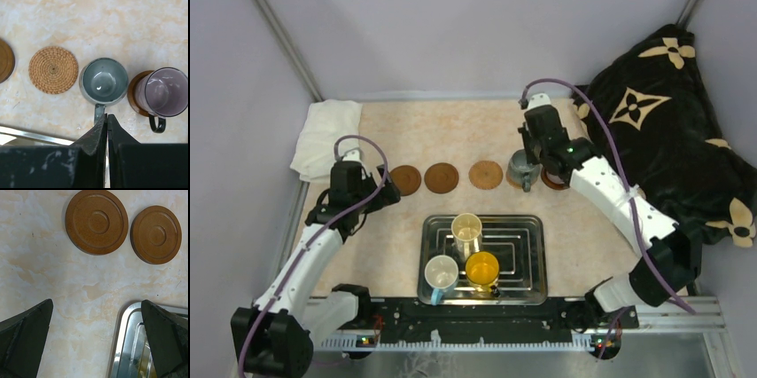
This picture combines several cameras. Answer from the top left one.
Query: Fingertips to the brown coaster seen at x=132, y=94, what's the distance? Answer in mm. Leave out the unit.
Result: 210
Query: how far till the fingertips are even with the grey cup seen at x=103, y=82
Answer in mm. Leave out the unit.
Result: 165
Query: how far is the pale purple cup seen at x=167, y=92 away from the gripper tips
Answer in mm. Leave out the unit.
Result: 242
